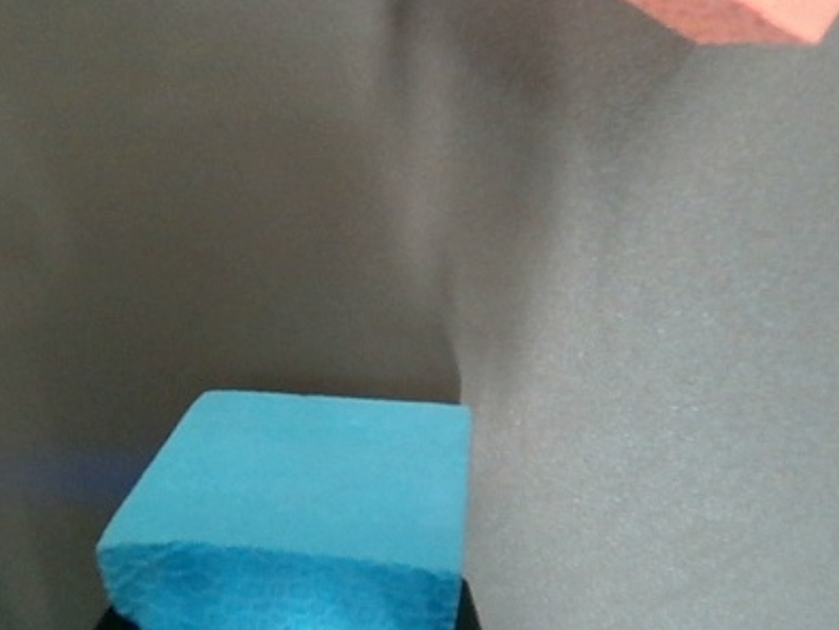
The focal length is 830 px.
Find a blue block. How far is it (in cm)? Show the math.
Location: (280, 554)
Edge pixels: (114, 605), (452, 626)
Apparent size = sqrt((452 - 114)^2 + (626 - 605)^2) = 339 px
Physical size ≈ 5.4 cm
Depth = focal length * physical size / apparent size = 830 * 5.4 / 339 = 13.2 cm
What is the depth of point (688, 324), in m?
0.171
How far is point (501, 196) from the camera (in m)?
0.168
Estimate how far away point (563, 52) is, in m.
0.158
